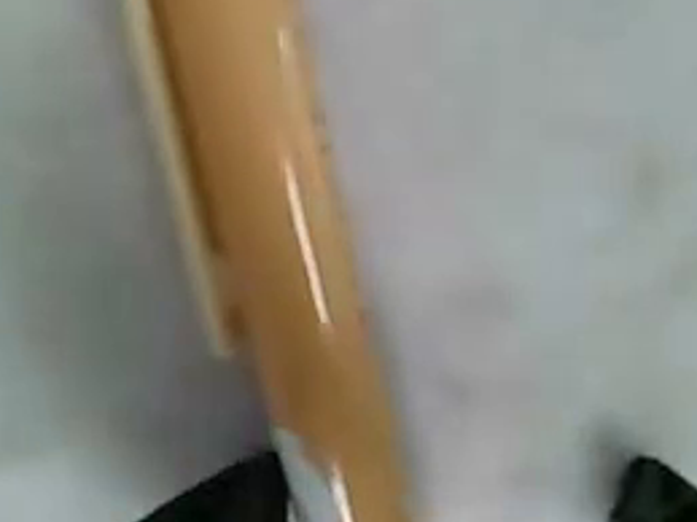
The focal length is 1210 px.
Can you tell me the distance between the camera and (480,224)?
10.6cm

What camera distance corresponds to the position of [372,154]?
0.104 m

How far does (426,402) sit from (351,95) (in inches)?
1.15

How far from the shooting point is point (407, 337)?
10.9 centimetres

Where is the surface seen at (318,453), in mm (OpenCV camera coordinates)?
(-3, 17, 105)

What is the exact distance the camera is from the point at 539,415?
0.112 m

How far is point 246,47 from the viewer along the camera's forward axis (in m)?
0.095

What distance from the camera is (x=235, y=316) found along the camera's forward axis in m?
0.105

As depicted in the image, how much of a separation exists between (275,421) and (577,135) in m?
0.036

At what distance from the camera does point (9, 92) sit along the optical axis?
101 mm

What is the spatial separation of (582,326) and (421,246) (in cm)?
1.7

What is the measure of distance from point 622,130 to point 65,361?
53 millimetres

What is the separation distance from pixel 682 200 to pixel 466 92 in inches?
0.84

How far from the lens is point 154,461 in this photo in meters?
0.112

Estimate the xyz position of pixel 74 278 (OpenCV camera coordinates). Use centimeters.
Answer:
(-2.4, 0.2, 10.6)

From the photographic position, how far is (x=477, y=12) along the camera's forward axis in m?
0.100

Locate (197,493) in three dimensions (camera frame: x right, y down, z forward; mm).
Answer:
(-14, 21, 109)
